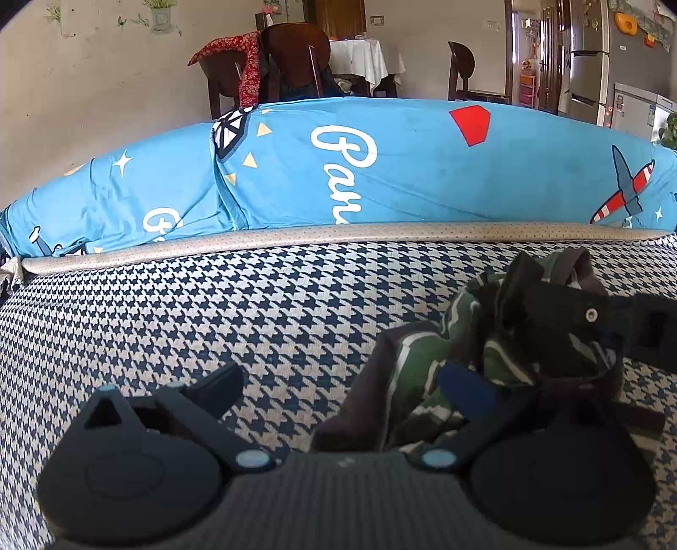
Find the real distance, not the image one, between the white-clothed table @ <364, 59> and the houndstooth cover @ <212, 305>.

roughly 67.2 in

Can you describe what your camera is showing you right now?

My gripper is over a surface with a dark-and-white houndstooth pattern, where a crumpled green, dark and white striped cloth lies in front of a long light-blue printed cover, with chairs, a table and a fridge in the background.

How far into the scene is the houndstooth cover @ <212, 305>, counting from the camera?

roughly 13.0 in

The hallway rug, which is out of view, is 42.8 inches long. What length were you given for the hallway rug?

42.8 inches

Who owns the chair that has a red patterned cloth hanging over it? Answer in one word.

Unknown

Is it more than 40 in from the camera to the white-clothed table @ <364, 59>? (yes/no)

yes

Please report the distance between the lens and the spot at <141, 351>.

roughly 11.4 in

